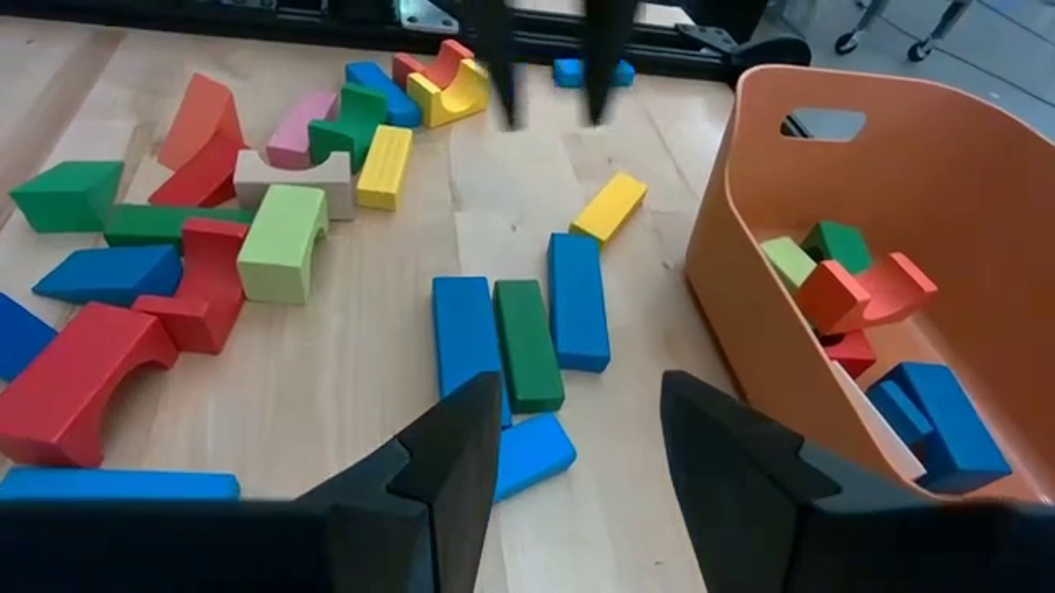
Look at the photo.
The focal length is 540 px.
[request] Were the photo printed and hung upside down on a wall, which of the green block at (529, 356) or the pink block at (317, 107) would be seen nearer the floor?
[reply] The pink block.
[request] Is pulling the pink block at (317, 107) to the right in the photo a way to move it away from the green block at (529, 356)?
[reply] No.
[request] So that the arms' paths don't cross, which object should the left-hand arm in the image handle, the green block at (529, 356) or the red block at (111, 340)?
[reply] The red block.
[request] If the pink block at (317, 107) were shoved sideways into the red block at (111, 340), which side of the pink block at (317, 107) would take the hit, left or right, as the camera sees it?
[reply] Left.
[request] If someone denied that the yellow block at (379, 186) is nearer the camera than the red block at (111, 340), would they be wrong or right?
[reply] Right.
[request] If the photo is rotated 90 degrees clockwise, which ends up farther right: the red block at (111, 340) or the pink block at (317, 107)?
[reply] The pink block.
